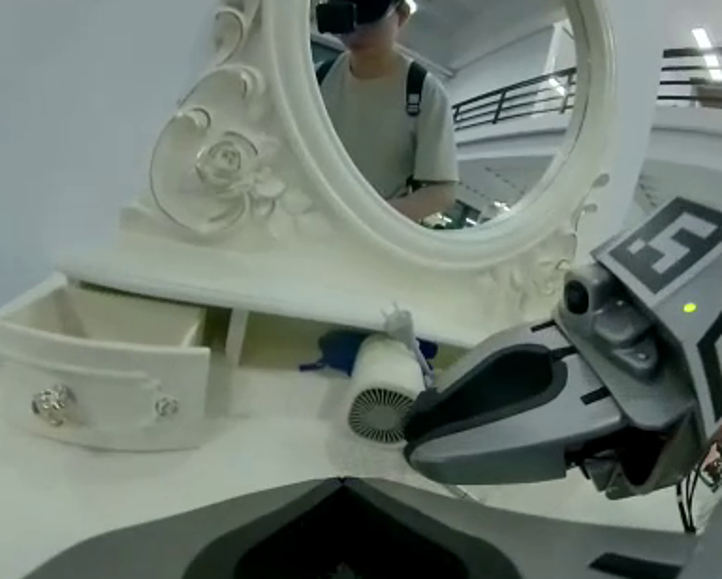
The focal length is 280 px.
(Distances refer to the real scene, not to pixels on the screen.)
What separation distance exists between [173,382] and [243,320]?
0.104 m

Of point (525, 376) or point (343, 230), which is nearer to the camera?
point (525, 376)

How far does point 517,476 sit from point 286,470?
0.146 m

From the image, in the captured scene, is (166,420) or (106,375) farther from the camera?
(166,420)

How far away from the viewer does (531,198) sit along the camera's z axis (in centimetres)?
43.4

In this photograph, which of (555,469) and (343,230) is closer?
(555,469)

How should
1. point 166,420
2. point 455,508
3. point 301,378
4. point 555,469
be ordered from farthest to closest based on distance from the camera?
point 301,378 > point 166,420 > point 555,469 > point 455,508

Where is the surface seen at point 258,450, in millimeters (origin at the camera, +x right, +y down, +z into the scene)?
(-74, 115, 176)

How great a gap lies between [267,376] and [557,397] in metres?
0.242

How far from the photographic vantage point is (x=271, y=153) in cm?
29.1

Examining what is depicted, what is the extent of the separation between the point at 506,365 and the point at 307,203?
0.867 ft

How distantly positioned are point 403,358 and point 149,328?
0.728ft

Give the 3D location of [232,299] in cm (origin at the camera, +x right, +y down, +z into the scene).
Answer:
(-9.9, 0.6, 20.6)

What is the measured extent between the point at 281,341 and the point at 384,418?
17.8 centimetres

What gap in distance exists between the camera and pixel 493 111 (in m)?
4.006

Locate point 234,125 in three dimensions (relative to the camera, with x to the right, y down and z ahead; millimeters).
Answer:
(-130, -179, 271)

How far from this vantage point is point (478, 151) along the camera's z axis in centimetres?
411.6

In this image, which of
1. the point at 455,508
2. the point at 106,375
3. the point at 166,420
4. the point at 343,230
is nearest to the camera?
the point at 455,508

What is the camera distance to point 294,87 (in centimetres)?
26.4

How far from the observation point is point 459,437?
118mm

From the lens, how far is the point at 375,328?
0.839 ft

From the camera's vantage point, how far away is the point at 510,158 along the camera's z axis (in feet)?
11.980

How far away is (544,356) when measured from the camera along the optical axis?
0.139 meters
